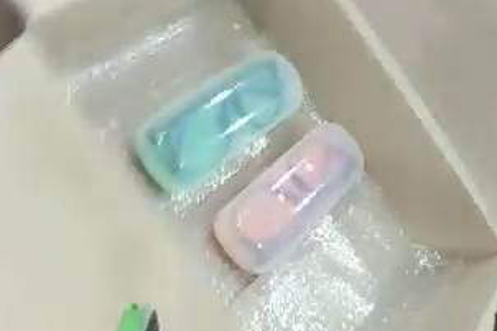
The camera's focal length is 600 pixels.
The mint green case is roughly 64mm across.
